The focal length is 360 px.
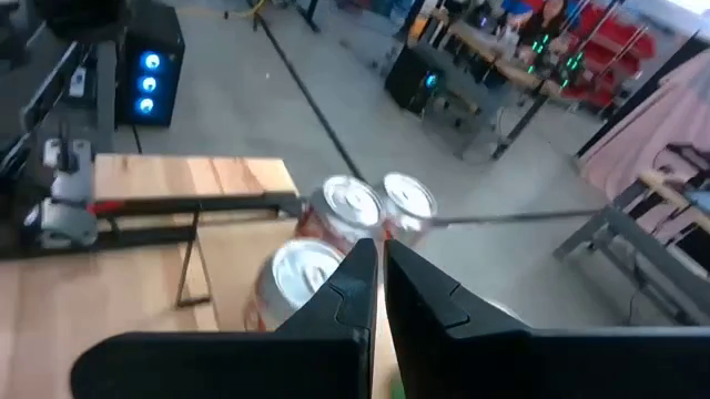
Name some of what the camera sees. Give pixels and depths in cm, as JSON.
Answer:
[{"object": "silver can tops", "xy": [354, 205], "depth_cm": 28.6}]

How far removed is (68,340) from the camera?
1.203 feet

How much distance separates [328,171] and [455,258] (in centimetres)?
91.5

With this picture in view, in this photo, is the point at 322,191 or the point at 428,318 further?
the point at 322,191

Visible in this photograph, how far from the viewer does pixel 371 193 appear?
0.31 metres

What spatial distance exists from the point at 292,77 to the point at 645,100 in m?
3.61

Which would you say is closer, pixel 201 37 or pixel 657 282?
pixel 657 282

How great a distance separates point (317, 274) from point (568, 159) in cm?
496.3

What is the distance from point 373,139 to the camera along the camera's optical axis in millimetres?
2733

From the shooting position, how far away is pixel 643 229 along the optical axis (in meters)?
2.23

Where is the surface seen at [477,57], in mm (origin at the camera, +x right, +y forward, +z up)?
(1135, 3256, 1254)

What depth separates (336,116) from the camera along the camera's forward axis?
2.74 metres

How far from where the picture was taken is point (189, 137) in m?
1.90

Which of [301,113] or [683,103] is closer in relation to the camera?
[301,113]

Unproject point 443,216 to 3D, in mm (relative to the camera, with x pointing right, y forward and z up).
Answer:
(591, 2352, -140)

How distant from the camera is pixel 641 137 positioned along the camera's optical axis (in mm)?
3635

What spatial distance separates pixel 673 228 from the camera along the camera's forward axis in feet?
7.72

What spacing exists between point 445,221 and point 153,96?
5.879ft
